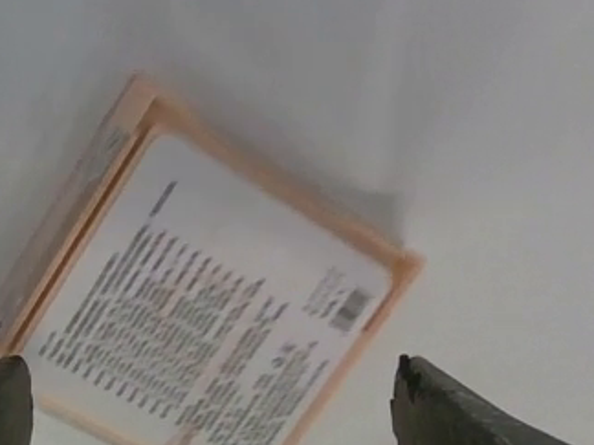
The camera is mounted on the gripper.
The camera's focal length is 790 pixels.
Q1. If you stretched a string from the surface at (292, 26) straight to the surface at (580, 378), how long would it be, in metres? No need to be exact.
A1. They're about 0.11 m apart.

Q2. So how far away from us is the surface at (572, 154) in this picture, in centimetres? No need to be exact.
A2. Close to 18 cm.

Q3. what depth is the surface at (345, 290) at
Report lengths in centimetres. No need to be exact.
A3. The depth is 16 cm.

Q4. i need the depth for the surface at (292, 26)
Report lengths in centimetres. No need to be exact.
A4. The camera is 16 cm from the surface at (292, 26).

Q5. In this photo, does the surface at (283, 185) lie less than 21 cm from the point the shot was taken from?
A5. yep

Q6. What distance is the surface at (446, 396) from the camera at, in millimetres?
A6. About 119 mm.

